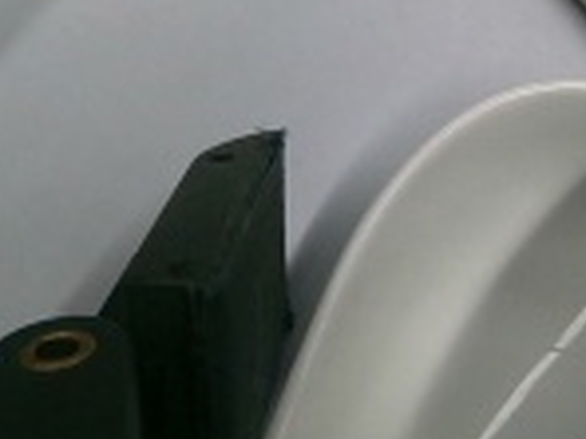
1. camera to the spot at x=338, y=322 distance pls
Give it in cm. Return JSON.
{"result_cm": 9.0}
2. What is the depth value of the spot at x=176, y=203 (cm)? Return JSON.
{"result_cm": 8.3}
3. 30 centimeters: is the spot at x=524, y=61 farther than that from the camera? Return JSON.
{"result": false}
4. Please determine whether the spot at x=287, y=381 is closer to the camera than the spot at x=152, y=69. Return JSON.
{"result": true}
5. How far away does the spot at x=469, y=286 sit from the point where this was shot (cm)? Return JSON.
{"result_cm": 9.2}
